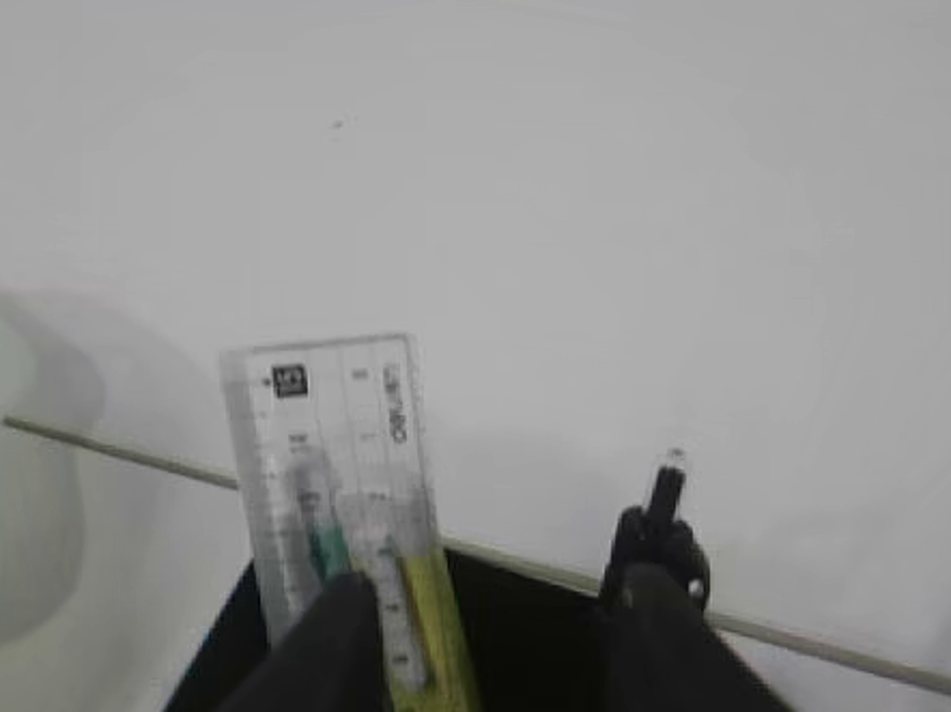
What's the horizontal offset of the black pen at (659, 523) from the tool tip in this view in centimeters? right 2.6 centimetres
Robot self-check: advance 7 centimetres in gripper direction; still short of the black pen at (659, 523)? no
